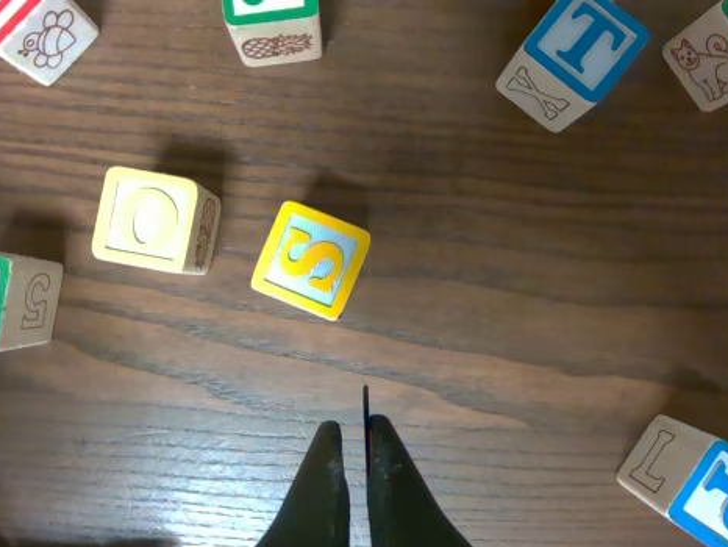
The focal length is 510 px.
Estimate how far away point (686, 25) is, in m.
0.187
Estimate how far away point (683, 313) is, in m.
0.185
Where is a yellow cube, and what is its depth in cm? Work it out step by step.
Position in the image: (317, 247)
Edge pixels: (292, 305), (329, 215)
Span in pixels = sqrt((329 - 292)^2 + (305 - 215)^2) = 97 px
Actual span: about 3.0 cm
Depth = focal length * actual span / span in pixels = 510 * 3.0 / 97 = 15.8 cm
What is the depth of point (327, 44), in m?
0.189
